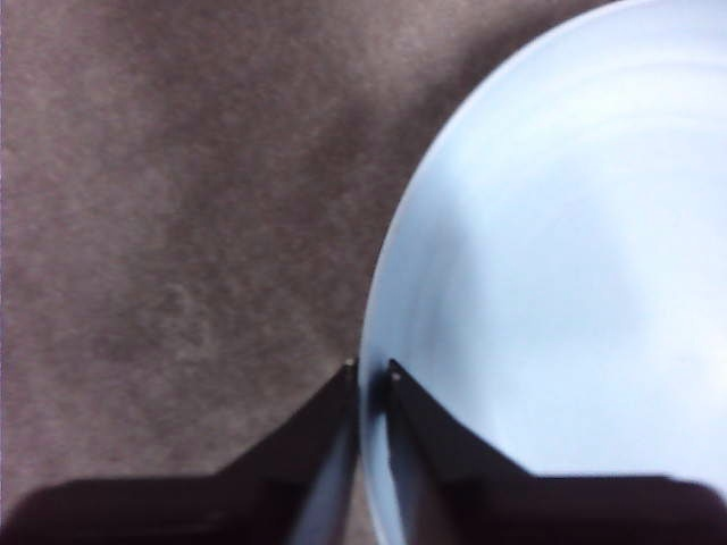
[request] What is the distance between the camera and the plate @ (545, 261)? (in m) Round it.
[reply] Depth: 0.16 m.
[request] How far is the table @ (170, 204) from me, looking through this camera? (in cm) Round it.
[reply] Its depth is about 16 cm.
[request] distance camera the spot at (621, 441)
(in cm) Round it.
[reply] Around 16 cm.
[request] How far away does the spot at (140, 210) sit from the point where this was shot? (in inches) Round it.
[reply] Its depth is about 6 in.
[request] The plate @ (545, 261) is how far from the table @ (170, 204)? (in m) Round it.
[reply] Straight line: 0.11 m.
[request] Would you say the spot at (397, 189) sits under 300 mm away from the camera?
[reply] Yes.
